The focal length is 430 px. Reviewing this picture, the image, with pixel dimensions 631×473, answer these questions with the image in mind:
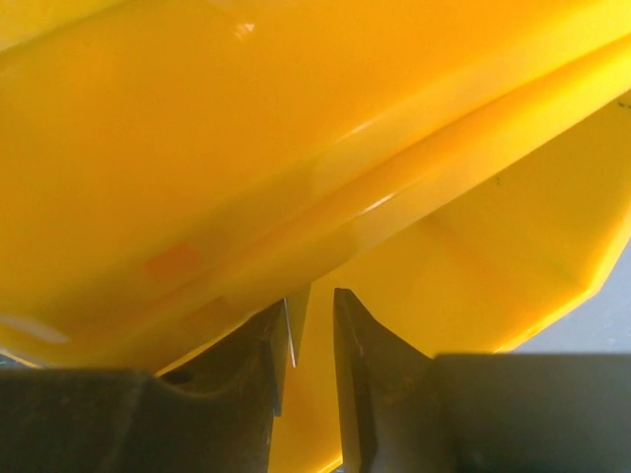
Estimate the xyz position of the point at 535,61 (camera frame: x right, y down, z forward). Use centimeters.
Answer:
(4.0, -3.2, 7.7)

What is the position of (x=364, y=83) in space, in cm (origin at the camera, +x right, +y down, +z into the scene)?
(0.8, -2.6, 7.2)

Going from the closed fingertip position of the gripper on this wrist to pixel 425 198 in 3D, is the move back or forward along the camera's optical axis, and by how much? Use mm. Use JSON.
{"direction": "back", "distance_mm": 67}

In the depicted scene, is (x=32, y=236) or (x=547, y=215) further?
(x=547, y=215)

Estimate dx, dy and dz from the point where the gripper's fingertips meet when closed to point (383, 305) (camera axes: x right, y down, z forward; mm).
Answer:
(29, 8, 27)

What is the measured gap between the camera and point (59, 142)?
0.07 m

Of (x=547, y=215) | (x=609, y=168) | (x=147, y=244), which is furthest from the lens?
(x=547, y=215)

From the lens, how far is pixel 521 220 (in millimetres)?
172

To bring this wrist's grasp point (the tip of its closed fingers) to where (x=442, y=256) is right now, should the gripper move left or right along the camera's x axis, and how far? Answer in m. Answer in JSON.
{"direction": "right", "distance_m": 0.057}

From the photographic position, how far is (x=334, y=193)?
0.246 feet

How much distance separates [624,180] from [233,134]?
12.7cm

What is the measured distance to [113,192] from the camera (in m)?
0.07

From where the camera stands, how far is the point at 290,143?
0.07m

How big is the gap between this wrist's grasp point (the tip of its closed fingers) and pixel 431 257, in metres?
0.07

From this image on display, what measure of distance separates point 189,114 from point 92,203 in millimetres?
22

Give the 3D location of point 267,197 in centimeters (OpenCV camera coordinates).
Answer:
(-0.8, -0.6, 6.9)

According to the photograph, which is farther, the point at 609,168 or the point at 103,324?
the point at 609,168

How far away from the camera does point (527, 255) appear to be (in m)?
0.17

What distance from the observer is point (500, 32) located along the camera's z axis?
0.240ft

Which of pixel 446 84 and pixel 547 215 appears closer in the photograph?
pixel 446 84

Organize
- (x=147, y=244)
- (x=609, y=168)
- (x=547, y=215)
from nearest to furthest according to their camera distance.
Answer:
1. (x=147, y=244)
2. (x=609, y=168)
3. (x=547, y=215)

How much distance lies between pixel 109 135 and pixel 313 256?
0.04 meters

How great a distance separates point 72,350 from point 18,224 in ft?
0.07

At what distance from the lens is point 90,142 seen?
0.240ft

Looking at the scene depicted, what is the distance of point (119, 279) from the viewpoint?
65mm

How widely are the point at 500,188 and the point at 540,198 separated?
17 mm
